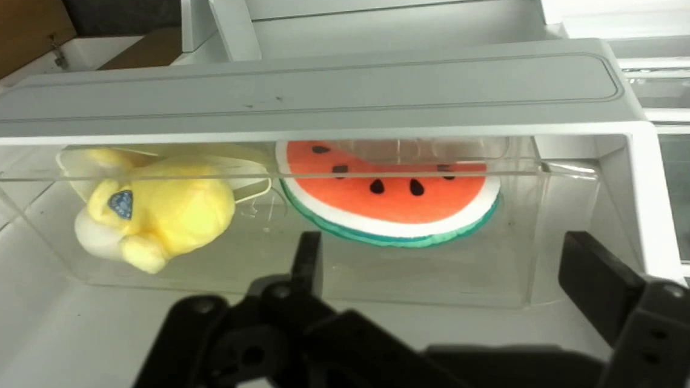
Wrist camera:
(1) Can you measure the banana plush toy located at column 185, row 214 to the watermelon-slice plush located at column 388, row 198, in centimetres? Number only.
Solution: 11.1
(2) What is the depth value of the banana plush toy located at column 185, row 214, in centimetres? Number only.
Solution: 24.2
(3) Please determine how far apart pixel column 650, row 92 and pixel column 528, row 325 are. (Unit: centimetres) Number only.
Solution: 96.2
